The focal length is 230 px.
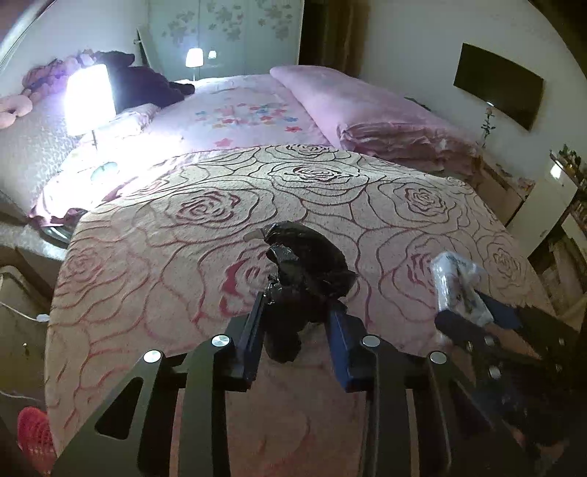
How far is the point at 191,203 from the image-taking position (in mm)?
207

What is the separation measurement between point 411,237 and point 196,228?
205 mm

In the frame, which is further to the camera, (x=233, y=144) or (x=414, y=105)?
(x=414, y=105)

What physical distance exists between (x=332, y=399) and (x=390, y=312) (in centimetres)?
7.7

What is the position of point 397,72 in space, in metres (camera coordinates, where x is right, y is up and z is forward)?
(1.308, 2.171, 2.030)

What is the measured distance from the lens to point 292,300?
110mm

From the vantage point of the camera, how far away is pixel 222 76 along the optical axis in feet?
8.054

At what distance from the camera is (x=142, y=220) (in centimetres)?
18.5

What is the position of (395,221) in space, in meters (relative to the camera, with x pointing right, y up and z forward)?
(0.107, 0.024, 0.221)

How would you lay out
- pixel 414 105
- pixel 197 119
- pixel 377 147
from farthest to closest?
1. pixel 414 105
2. pixel 197 119
3. pixel 377 147

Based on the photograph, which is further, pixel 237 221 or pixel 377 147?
pixel 377 147

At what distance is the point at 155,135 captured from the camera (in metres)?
0.672

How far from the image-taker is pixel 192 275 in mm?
156

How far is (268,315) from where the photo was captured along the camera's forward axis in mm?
108

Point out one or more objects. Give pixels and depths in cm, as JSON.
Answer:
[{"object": "rose blanket", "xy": [183, 257], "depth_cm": 16.5}, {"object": "black plastic bag", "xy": [307, 271], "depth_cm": 11.9}]

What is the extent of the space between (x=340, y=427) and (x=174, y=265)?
0.162 metres

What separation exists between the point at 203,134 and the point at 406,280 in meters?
0.741

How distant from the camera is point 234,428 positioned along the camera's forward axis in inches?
3.68
